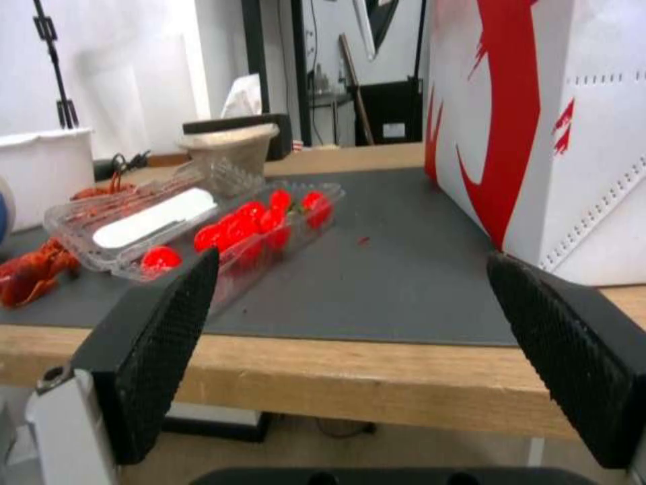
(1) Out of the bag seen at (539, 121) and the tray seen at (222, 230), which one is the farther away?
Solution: tray
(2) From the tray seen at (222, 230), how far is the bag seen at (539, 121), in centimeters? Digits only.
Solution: 25.3
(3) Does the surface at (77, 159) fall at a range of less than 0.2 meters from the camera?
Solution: No
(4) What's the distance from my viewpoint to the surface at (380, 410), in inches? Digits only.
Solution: 6.7
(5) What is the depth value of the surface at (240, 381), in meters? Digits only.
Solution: 0.189
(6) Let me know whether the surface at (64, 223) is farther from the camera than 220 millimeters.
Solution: Yes
